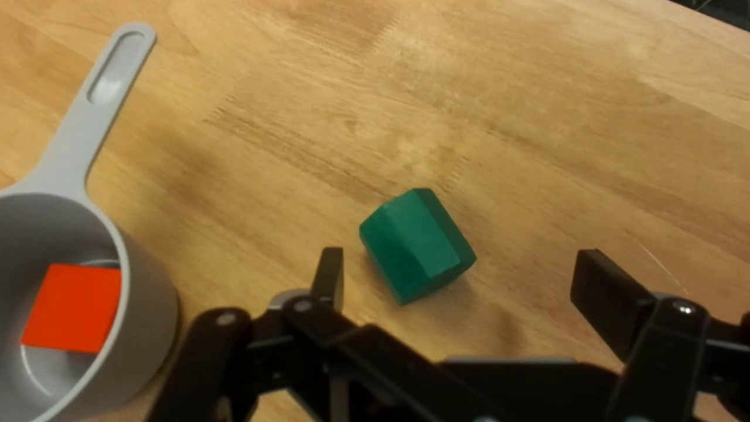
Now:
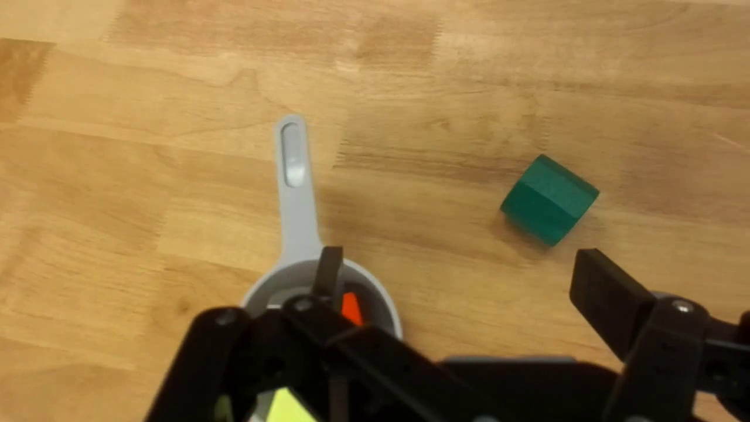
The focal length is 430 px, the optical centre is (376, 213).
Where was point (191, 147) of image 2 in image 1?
[59, 41]
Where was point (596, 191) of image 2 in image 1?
[473, 255]
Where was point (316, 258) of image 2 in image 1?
[66, 197]
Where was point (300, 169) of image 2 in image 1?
[115, 85]
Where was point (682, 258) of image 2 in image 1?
hidden
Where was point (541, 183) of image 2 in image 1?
[404, 215]
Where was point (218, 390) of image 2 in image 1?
on the gripper
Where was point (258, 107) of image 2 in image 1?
[156, 27]
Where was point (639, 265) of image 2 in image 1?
hidden
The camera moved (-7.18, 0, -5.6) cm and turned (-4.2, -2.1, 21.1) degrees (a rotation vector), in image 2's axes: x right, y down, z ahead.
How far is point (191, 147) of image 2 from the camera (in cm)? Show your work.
Same point in image 1: (59, 41)
Lens distortion: small
With the camera's turn undone = (59, 41) rotated by (4.2, 2.1, -21.1) degrees = (30, 133)
Shift in x = 30 − 191 = -161 px
Pixels from centre = 30 − 376 = -346 px
Depth = (focal length × move right − pixels from centre × move ahead) / shift = (430 × (-7.18) − (-346) × (-5.6)) / (-161) = (-3087.4 − 1937.6) / (-161) = -5025 / (-161) = 31.2 cm
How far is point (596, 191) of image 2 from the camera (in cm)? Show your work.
Same point in image 1: (473, 255)
Lens distortion: small
With the camera's turn undone = (473, 255) rotated by (4.2, 2.1, -21.1) degrees = (492, 183)
Shift in x = 492 − 596 = -104 px
Pixels from centre = 492 − 376 = 116 px
Depth = (focal length × move right − pixels from centre × move ahead) / shift = (430 × (-7.18) − 116 × (-5.6)) / (-104) = (-3087.4 − (-649.6)) / (-104) = -2437.8 / (-104) = 23.4 cm
